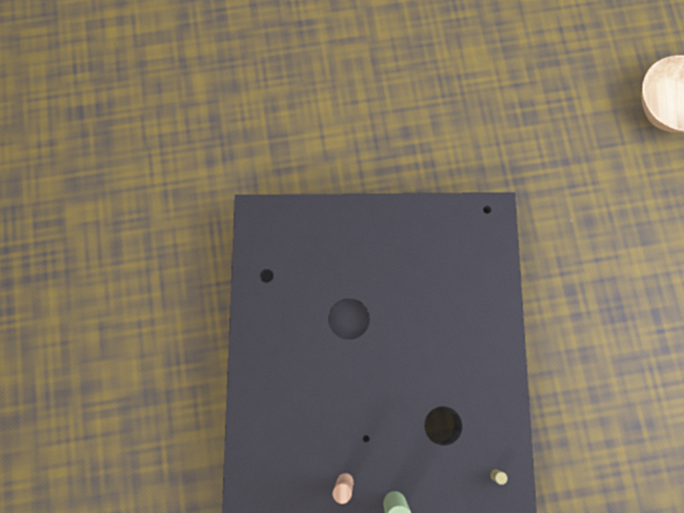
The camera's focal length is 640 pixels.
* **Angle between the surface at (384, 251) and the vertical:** 90 deg
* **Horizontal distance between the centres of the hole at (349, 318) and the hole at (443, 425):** 86 mm
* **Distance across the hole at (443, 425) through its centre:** 23 mm
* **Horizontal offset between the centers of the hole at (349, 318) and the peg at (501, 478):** 128 mm
